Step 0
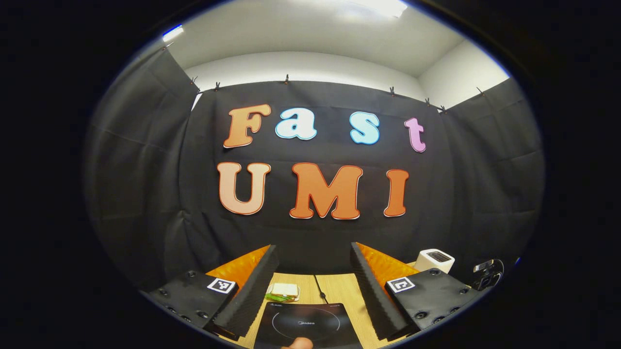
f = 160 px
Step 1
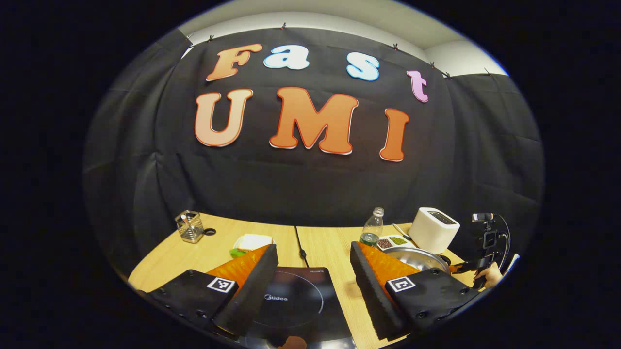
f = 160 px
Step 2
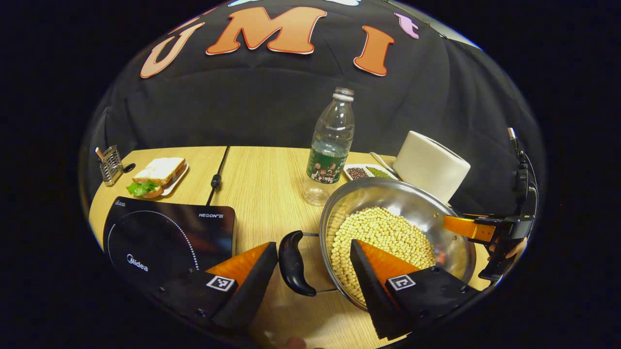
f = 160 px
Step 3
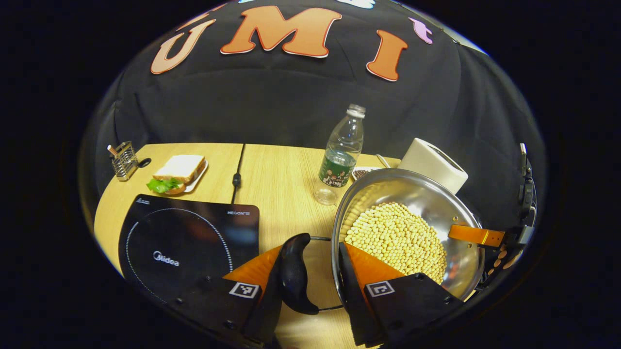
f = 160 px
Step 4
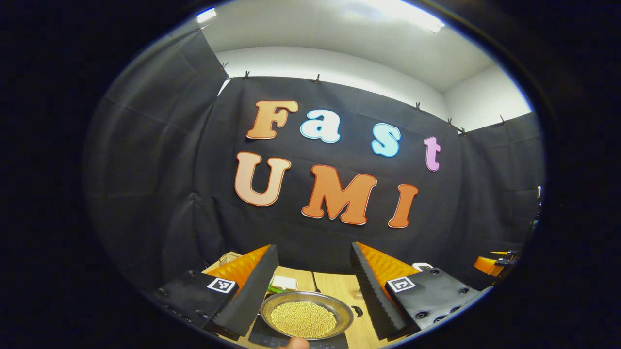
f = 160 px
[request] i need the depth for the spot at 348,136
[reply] 0.91 metres
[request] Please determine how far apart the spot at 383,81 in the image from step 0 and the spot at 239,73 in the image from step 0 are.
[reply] 1.84 metres
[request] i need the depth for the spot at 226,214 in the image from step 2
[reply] 0.17 metres
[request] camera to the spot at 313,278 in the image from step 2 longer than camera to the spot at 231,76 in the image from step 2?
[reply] nope
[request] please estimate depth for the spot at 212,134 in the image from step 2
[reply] 0.45 metres
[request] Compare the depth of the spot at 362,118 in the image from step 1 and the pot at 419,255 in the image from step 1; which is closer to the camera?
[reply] the pot at 419,255 in the image from step 1
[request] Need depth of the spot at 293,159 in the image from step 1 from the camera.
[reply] 0.65 metres
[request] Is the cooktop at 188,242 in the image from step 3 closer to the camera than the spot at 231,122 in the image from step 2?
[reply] yep
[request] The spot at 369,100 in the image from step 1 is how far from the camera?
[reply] 0.59 metres
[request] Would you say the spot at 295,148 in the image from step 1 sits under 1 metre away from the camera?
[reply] yep
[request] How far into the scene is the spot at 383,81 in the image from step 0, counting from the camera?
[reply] 1.49 metres
